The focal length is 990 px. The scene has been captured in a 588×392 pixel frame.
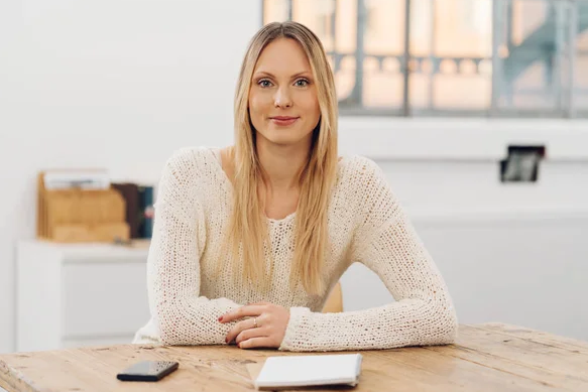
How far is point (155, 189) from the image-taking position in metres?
4.11

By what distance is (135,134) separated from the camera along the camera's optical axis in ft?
13.6

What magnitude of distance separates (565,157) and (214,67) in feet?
6.33

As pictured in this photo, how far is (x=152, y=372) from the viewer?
171cm

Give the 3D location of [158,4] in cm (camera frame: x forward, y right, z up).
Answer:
(414, -56, 80)

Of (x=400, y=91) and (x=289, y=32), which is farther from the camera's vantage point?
(x=400, y=91)

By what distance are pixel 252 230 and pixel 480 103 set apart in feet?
10.1

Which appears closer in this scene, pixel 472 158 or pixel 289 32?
pixel 289 32

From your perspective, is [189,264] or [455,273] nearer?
[189,264]

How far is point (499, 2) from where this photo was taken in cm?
508

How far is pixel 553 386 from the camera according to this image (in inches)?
68.0

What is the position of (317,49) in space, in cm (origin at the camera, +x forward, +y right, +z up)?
(234, 5, 35)

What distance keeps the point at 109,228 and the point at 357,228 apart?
174 centimetres

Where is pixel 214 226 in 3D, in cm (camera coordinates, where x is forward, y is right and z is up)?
(234, -19, -7)

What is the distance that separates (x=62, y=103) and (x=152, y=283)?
200 cm

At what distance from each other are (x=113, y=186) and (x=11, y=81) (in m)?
0.58

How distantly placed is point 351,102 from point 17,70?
5.64ft

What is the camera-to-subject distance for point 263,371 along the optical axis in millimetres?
1694

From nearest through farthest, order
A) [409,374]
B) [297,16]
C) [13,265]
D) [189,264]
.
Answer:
[409,374] → [189,264] → [13,265] → [297,16]

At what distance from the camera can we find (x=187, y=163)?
7.75ft

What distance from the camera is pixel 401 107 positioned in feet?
16.4

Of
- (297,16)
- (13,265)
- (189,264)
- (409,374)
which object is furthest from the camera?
(297,16)

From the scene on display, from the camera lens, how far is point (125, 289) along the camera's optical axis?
3669 millimetres
